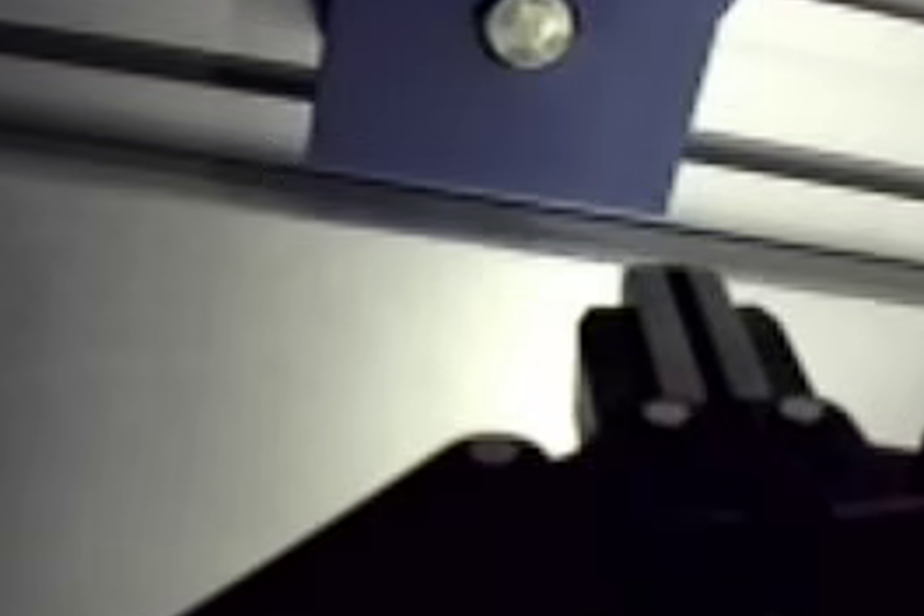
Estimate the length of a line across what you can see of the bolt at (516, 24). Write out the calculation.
True size ~ 1.8 cm
Edge pixels: (481, 24), (575, 24)
Apparent size = 575 - 481 = 94 px
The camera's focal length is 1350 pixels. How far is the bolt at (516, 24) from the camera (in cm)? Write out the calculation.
Depth = focal length * true size / apparent size = 1350 * 1.8 / 94 = 25.9 cm
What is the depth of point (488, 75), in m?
0.258
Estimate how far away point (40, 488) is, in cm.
37.7
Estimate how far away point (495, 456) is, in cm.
12.9
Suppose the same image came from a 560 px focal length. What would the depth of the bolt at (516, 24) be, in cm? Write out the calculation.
Depth = focal length * true size / apparent size = 560 * 1.8 / 94 = 10.7 cm
